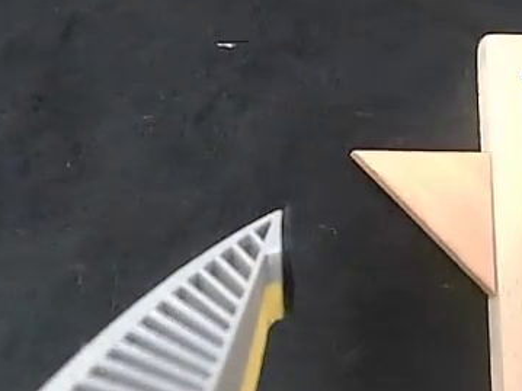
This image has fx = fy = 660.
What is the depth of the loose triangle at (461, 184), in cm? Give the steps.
Actual size ~ 2.5 cm
Endpoints: (420, 226), (488, 158)
Size in the image = sqrt((488 - 420)**2 + (226 - 158)**2) = 96 px
Distance = focal length * actual size / size in the image = 660 * 2.5 / 96 = 17.2 cm
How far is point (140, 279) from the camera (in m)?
0.160
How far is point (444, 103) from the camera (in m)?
0.175
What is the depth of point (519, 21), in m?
0.182
